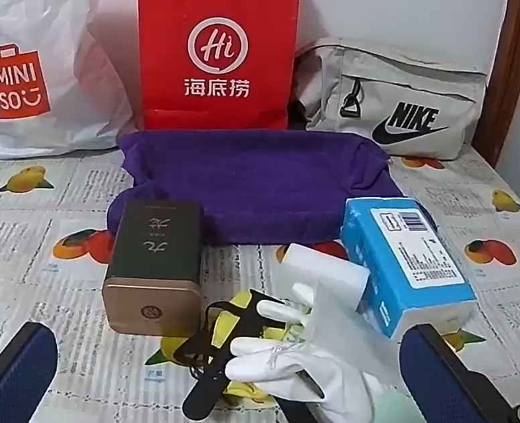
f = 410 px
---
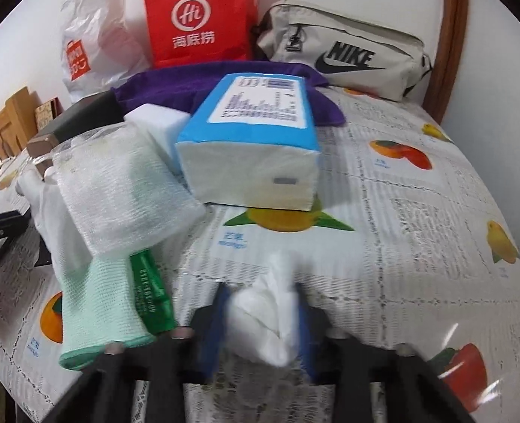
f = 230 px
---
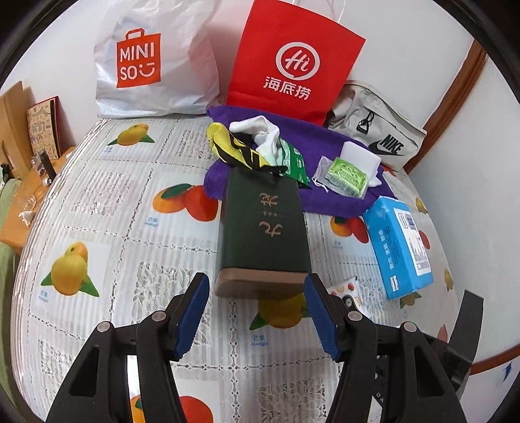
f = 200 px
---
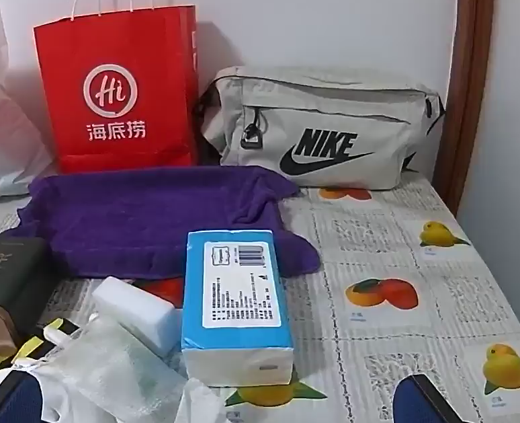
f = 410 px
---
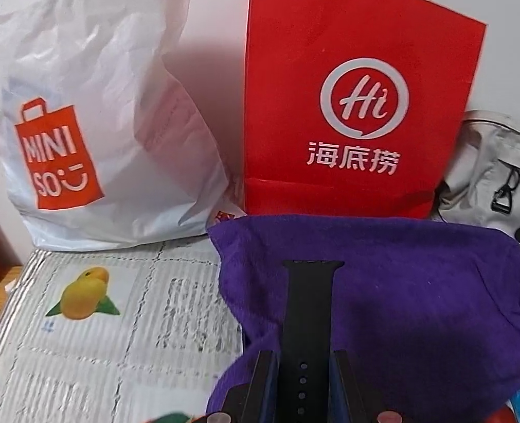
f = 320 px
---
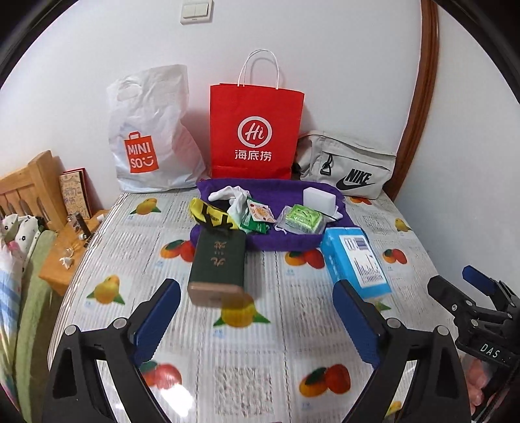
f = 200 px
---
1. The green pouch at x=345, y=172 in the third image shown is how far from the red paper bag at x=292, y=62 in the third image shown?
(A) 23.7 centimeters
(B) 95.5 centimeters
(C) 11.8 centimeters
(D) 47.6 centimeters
(A)
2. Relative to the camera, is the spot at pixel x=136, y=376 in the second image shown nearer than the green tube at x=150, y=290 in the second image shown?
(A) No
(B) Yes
(B)
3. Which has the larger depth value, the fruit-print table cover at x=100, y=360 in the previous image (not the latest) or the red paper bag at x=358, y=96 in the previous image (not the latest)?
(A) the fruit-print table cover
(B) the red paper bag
(B)
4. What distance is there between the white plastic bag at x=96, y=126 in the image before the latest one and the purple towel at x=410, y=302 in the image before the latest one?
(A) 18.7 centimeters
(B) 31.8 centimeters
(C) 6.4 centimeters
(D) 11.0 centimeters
(B)
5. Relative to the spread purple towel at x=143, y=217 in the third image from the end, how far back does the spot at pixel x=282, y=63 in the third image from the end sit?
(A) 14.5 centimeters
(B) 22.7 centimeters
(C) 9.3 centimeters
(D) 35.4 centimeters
(A)
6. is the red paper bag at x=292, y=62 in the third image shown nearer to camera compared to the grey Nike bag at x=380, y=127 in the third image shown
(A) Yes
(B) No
(A)
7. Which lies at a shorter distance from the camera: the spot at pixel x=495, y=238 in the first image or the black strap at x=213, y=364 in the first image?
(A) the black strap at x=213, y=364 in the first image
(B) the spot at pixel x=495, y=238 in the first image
(A)
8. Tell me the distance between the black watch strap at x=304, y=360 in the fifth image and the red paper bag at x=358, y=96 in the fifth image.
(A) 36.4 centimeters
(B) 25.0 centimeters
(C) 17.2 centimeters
(B)
